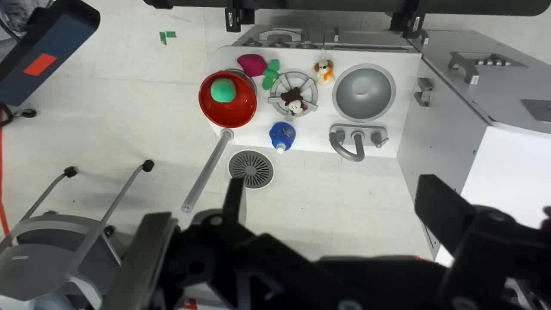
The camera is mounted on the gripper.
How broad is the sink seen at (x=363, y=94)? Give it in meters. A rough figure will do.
0.15 meters
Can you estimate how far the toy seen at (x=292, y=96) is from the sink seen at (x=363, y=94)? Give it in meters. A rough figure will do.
0.20 meters
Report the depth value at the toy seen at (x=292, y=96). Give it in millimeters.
864 millimeters
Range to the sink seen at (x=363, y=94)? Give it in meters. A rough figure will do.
0.86 meters
